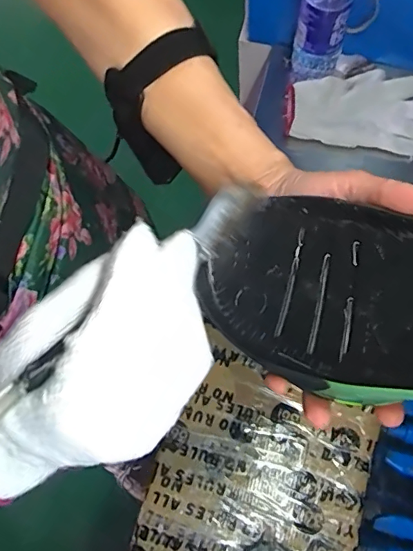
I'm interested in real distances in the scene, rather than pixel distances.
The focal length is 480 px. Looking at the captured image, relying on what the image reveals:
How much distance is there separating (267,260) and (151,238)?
0.270 feet

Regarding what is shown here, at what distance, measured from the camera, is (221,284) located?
290 mm

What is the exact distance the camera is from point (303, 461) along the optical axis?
1.774ft

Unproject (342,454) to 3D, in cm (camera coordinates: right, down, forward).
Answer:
(15.7, 20.7, 53.9)

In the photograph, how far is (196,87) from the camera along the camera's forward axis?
32.5 centimetres

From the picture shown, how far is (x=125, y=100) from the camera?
0.343 meters

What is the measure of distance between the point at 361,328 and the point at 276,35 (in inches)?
22.99

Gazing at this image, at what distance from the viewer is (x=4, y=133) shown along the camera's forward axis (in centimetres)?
28.0

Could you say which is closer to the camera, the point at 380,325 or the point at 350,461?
the point at 380,325

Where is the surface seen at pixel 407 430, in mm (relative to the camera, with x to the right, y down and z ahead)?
(247, 190, 571)

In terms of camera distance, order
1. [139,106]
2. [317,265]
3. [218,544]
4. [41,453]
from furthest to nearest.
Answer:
[218,544]
[139,106]
[317,265]
[41,453]

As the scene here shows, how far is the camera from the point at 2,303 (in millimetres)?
333

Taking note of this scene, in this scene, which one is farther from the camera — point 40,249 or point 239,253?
point 40,249

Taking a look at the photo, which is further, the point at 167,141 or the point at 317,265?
the point at 167,141

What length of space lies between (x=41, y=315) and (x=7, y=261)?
12.8 cm

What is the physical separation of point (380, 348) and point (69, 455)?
0.510ft

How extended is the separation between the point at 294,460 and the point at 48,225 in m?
0.378

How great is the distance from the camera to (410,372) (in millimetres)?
223

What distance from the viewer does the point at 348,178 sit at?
0.892 ft

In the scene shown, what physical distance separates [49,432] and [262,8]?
2.189 feet

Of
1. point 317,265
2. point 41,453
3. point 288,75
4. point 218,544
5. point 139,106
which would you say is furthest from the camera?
point 288,75

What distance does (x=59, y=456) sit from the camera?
0.211 meters

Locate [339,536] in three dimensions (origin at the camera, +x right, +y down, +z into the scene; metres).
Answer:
(0.148, 0.290, 0.511)
